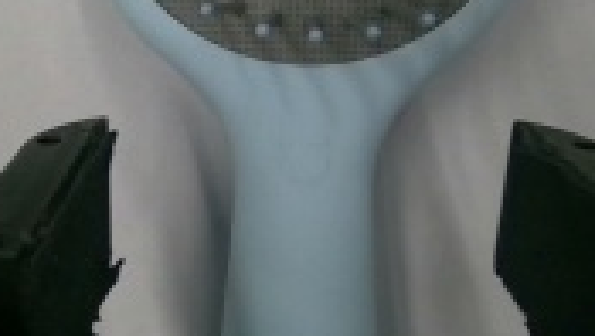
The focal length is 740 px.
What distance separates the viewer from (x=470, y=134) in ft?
0.416

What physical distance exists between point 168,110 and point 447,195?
4.9 centimetres

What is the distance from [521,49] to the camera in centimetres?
12.8

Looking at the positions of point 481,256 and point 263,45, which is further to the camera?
point 481,256

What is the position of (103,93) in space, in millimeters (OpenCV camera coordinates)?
(-34, -13, 126)

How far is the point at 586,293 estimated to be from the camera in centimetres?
7.8

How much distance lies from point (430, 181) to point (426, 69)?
33 millimetres

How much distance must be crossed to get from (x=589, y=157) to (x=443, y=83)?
46mm

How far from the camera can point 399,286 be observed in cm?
12.5

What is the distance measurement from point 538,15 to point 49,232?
0.307 feet

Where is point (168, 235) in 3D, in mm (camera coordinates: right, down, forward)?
(-22, 11, 125)

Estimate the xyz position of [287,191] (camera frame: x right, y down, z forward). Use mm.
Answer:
(-1, 3, 93)

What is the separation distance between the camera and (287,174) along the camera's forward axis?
0.093 metres

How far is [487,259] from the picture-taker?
0.412 feet

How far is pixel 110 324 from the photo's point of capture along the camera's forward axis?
0.406 feet

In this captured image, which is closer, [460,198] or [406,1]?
[406,1]

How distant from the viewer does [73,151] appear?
0.267 ft

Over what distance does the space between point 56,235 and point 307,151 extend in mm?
36

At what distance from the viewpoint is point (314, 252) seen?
9.2 cm

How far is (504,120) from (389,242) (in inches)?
1.11
